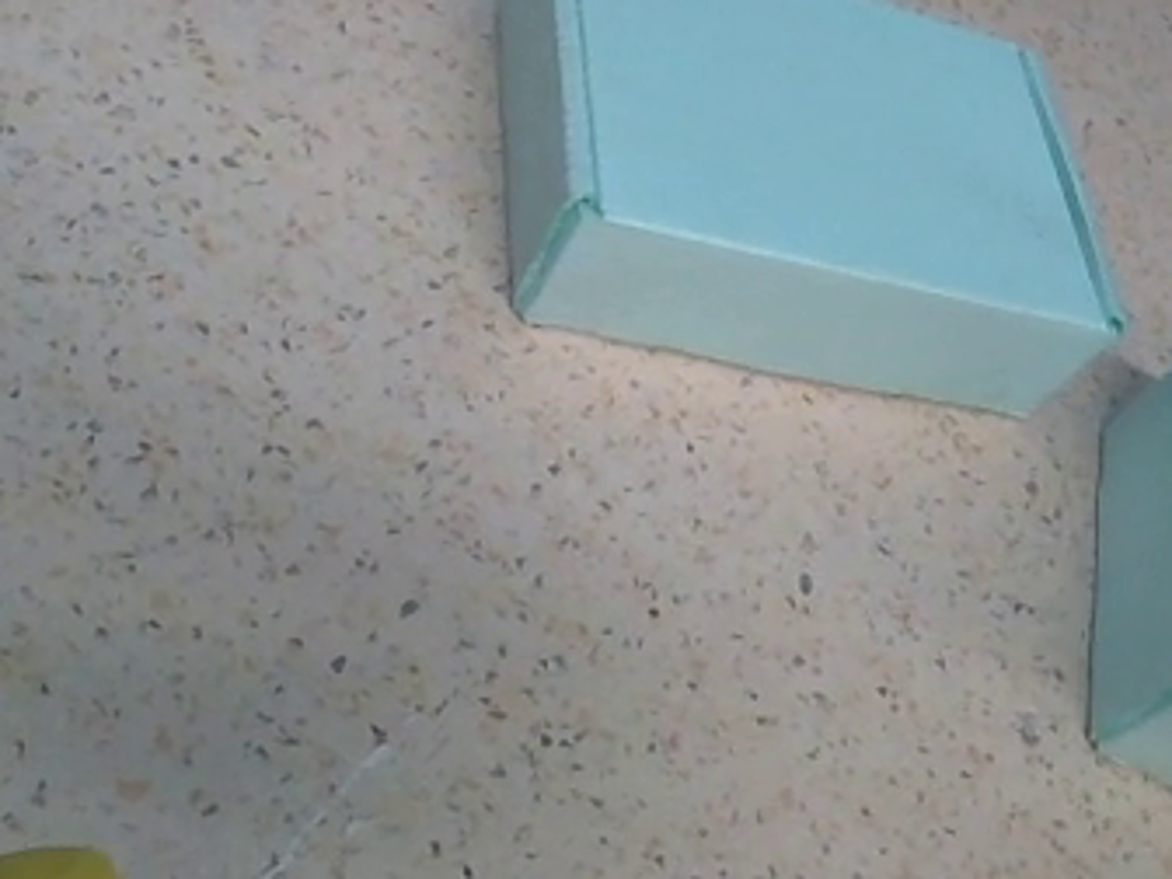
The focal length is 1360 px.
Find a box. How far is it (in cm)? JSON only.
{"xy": [779, 172], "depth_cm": 32.0}
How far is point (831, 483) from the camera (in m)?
0.334
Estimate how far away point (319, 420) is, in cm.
28.2
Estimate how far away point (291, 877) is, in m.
0.233
